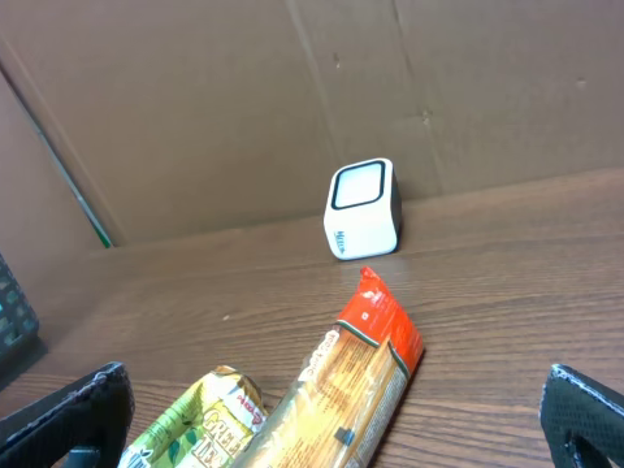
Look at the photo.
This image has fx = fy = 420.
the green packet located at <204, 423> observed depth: 0.321 m.
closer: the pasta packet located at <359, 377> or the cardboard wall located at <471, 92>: The pasta packet.
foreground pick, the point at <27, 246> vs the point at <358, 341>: The point at <358, 341>.
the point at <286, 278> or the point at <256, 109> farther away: The point at <256, 109>.
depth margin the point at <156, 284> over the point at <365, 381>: 0.425 m.
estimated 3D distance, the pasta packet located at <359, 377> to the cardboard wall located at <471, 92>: 0.415 m.
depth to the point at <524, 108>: 0.522 m.
